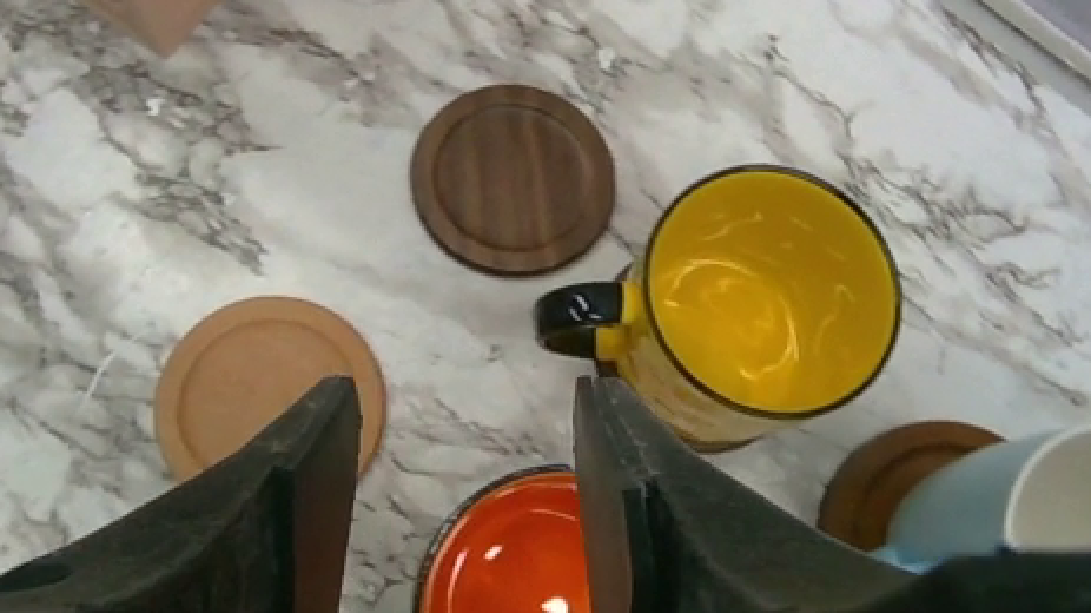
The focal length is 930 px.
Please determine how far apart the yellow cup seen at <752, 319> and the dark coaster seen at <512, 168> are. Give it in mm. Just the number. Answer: 121
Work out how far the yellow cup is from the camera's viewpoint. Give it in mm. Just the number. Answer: 385
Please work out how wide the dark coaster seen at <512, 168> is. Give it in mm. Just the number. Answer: 89
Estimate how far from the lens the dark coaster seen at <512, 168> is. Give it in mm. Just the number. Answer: 408
